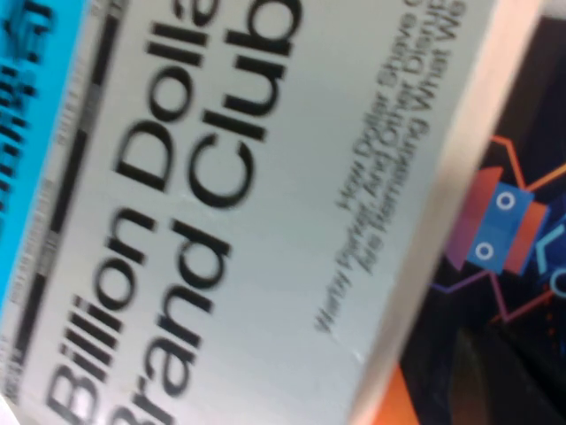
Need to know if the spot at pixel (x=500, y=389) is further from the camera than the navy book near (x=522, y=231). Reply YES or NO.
NO
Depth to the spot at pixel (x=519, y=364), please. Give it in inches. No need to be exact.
approximately 4 in
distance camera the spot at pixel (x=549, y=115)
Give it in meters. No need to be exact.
approximately 0.11 m
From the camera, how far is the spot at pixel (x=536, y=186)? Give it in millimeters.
approximately 115 mm
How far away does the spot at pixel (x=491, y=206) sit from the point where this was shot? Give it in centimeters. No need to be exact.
approximately 12 cm
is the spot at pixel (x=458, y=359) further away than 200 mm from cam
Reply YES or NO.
NO
